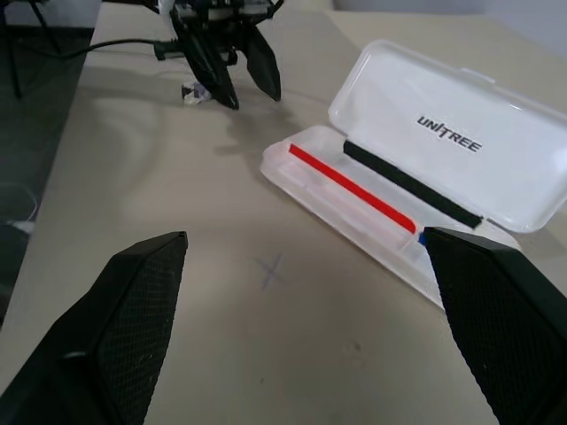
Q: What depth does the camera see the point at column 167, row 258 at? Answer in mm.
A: 87 millimetres.
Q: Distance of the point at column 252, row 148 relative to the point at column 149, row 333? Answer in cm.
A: 27 centimetres.
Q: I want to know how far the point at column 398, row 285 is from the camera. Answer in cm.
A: 24 centimetres.
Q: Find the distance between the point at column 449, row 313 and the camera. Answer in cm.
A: 9 centimetres.
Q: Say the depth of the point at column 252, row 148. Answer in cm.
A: 33 centimetres.
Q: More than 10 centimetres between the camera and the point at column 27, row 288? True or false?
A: True.
